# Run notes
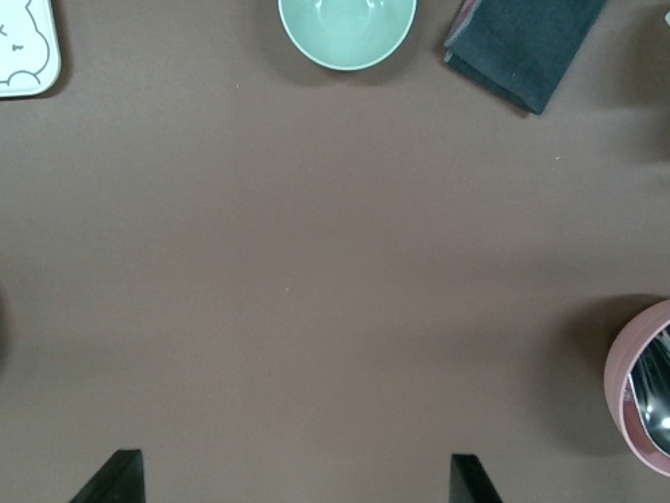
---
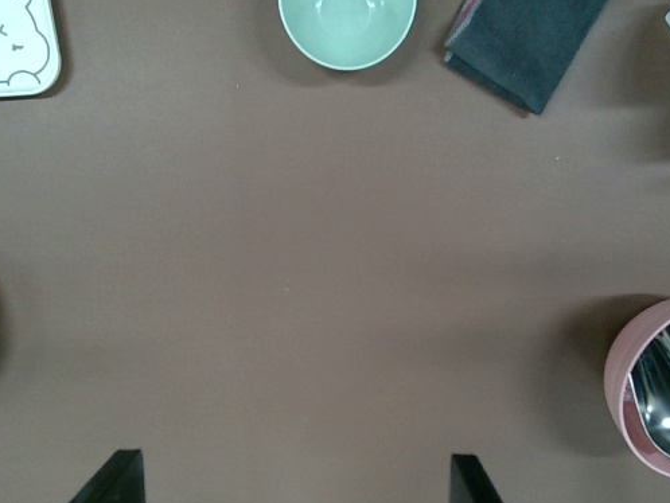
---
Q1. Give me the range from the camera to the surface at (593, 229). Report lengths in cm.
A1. Approximately 55.5 centimetres

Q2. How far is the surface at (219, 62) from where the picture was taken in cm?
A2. Approximately 51.3 centimetres

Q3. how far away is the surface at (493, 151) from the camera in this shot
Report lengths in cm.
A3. Approximately 53.6 centimetres

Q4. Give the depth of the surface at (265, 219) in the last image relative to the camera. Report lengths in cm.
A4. Approximately 54.3 centimetres

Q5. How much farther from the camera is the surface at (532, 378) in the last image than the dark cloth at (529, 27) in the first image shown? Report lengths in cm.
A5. 8.9 centimetres

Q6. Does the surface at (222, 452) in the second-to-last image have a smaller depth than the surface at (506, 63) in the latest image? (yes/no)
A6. No

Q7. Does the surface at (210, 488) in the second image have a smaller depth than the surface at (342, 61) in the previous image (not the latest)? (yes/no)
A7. No

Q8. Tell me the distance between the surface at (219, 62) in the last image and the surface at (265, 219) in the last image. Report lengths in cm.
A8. Approximately 15.9 centimetres

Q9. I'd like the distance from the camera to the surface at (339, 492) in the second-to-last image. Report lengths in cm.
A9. Approximately 60.6 centimetres

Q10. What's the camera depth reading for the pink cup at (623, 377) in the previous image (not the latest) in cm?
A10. Approximately 50.1 centimetres

